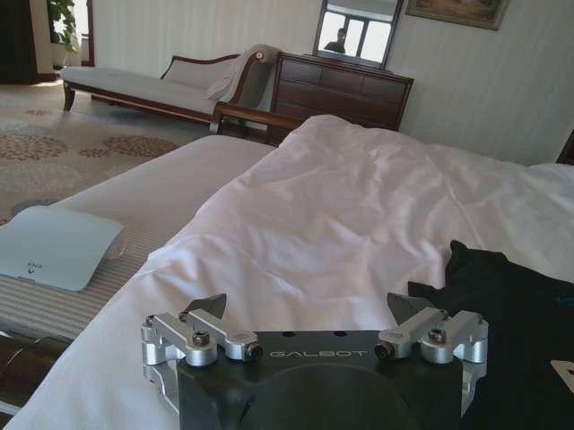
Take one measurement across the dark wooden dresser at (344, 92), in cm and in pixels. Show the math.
True size ≈ 113.7 cm
Edges: (274, 82), (406, 102)
Size in pixels = √((406 - 274)² + (102 - 82)²) = 134 px
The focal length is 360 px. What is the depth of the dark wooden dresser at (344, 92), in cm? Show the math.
Distance from the camera = focal length · true size / size in pixels = 360 · 113.7 / 134 = 305.5 cm
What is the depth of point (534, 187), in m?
1.191
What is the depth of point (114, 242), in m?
0.646
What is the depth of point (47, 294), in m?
0.555
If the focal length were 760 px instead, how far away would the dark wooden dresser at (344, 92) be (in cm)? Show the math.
Distance from the camera = focal length · true size / size in pixels = 760 · 113.7 / 134 = 644.9 cm
